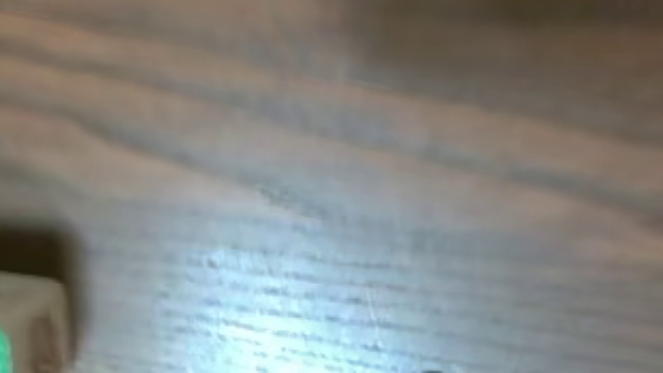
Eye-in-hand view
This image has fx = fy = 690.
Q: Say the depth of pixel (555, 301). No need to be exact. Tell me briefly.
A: It's 0.17 m away.
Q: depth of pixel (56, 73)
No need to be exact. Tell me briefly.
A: About 0.17 m.
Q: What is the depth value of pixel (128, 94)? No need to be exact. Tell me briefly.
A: It's roughly 0.17 m from the lens.
